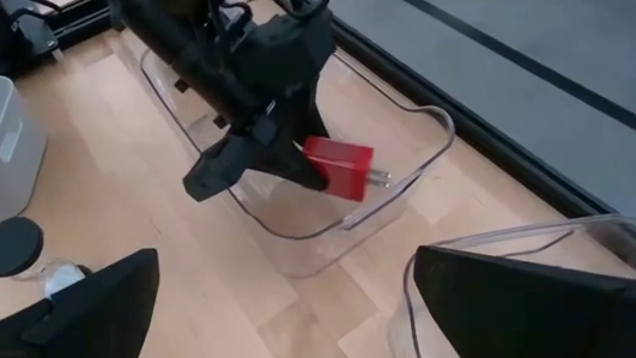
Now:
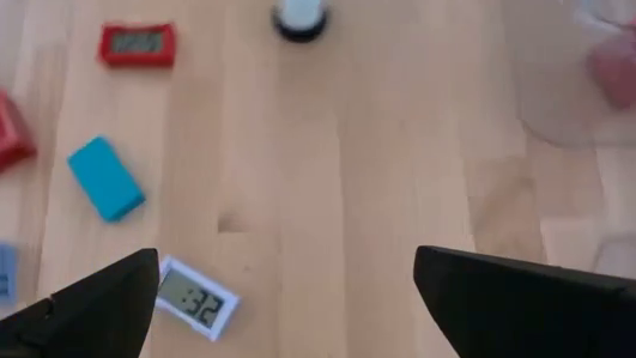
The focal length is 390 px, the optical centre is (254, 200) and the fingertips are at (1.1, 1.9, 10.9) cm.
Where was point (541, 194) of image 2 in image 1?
[325, 322]
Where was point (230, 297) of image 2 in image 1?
out of view
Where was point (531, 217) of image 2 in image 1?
[330, 341]
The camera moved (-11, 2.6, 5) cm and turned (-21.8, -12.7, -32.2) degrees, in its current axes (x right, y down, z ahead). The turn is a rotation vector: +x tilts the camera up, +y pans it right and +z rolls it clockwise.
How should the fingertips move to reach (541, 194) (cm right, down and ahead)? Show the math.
Match in image 1: (325, 322)
Lens distortion: small
Corrected for the turn = (325, 322) rotated by (21.8, 12.7, 32.2) degrees = (372, 221)
Disparity in x = 372 - 541 = -169 px
Pixels from centre = 372 - 254 = 118 px
Depth = (focal length * move right - pixels from centre * move ahead) / disparity = (390 * (-11) - 118 * 5) / (-169) = (-4290 - 590) / (-169) = -4880 / (-169) = 28.9 cm
Right of the camera ≈ 21.6 cm
Down from the camera ≈ -0.4 cm
Offset = (right, down, depth) - fingertips = (21.6, -0.4, 28.9) - (1.1, 1.9, 10.9) = (20.5, -2.3, 18.0) cm
Between the fingers? no
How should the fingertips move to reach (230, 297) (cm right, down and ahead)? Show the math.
Match in image 1: out of view, so can't triangulate
Estimated depth ≈ 27.5 cm
Right of the camera = (x - centre x) * depth / focal length = (230 - 254) * 27.5 / 390 = -1.7 cm
Down from the camera = (y - centre y) * depth / focal length = (297 - 200) * 27.5 / 390 = 6.8 cm
Offset = (right, down, depth) - fingertips = (-1.7, 6.8, 27.5) - (1.1, 1.9, 10.9) = (-2.8, 4.9, 16.6) cm
Between the fingers? no
